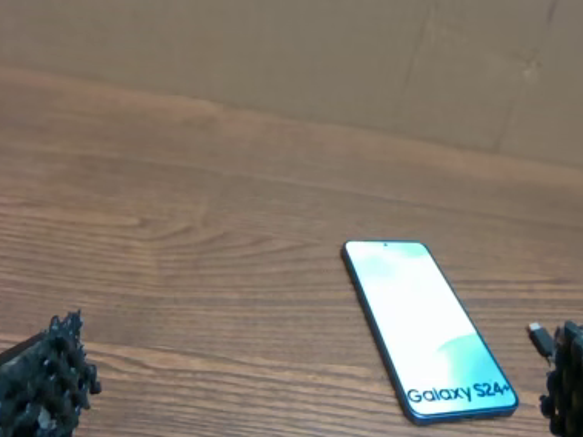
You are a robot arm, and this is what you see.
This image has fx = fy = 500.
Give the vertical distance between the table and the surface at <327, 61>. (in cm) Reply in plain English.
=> Relative to the table, the height of the surface at <327, 61> is 7.1cm.
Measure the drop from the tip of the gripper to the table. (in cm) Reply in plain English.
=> The fingertips are 17.2cm off the table.
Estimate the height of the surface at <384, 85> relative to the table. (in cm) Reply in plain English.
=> Relative to the table, the height of the surface at <384, 85> is 5.7cm.
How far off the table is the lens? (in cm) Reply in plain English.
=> The lens's height over the table is 24.8cm.
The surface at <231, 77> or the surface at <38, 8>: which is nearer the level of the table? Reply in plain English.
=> Of the surface at <231, 77> and the surface at <38, 8>, the surface at <231, 77> is lower.
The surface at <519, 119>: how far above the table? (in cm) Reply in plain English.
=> The surface at <519, 119> is 4.7cm above the table.
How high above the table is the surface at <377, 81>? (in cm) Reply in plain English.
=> Measured up from the table, the surface at <377, 81> is at 6.0cm.
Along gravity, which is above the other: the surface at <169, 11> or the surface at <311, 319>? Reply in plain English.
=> Of the surface at <169, 11> and the surface at <311, 319>, the surface at <169, 11> is higher.
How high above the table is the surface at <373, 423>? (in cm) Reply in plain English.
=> Measured up from the table, the surface at <373, 423> is at 0.0cm.
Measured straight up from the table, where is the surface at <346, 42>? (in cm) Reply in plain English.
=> Relative to the table, the height of the surface at <346, 42> is 9.8cm.
